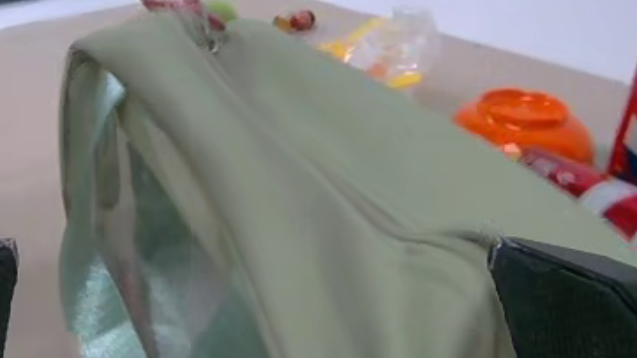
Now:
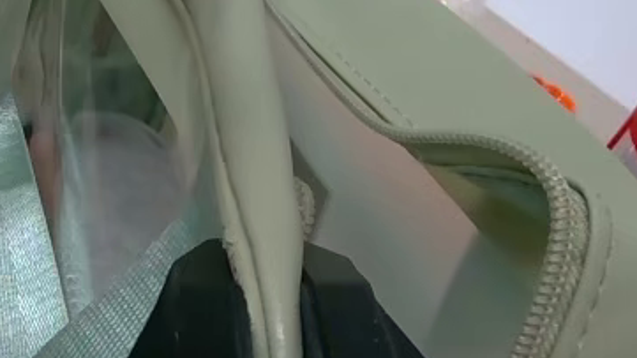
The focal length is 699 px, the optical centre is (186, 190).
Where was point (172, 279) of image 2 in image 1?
on the gripper
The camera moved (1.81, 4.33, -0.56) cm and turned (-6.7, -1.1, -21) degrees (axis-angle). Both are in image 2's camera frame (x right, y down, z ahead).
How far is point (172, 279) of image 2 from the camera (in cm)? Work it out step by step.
Match in image 1: it moves with the camera, so can't triangulate
Depth ~ 7.7 cm
